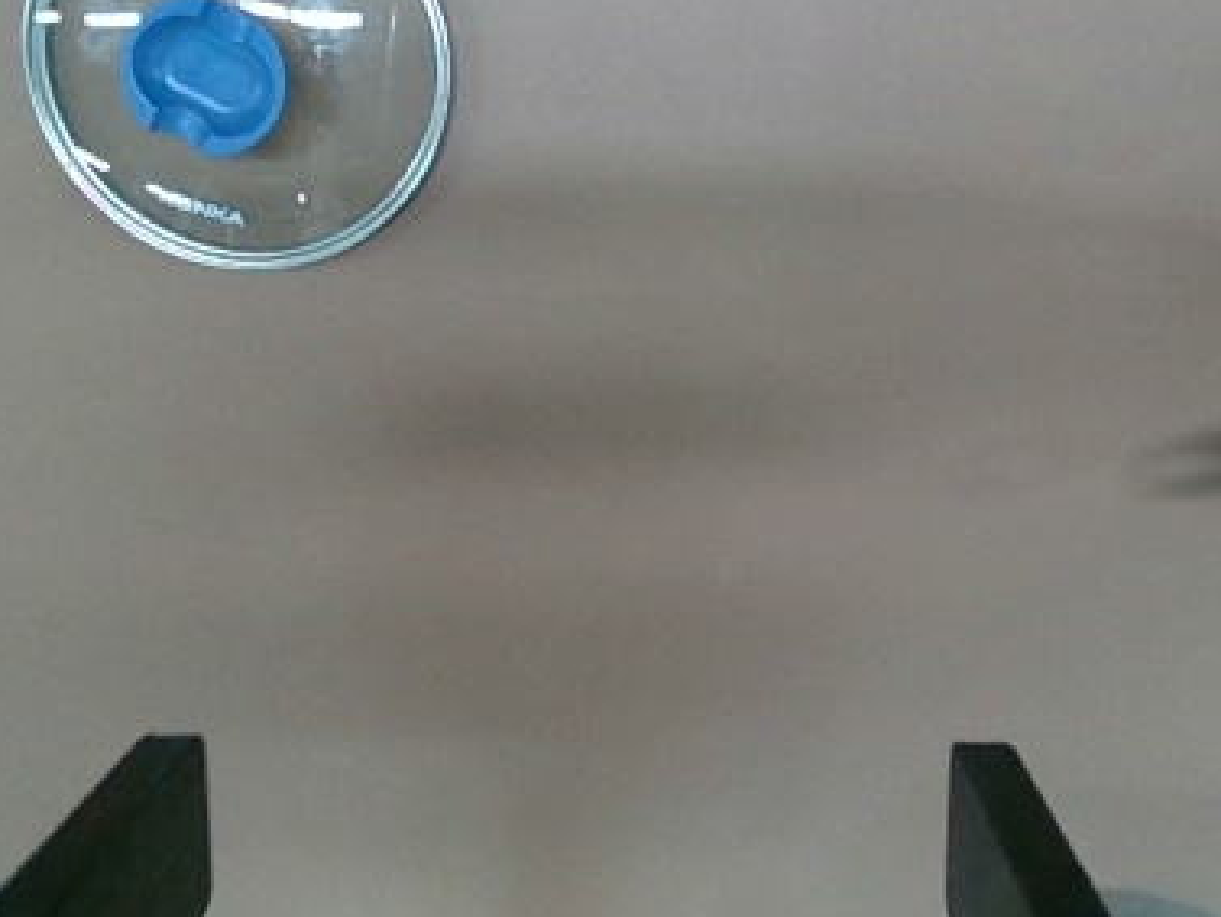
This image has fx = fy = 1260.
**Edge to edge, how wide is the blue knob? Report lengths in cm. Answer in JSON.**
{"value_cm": 5.9}

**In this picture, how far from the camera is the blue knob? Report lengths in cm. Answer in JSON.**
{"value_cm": 46.4}

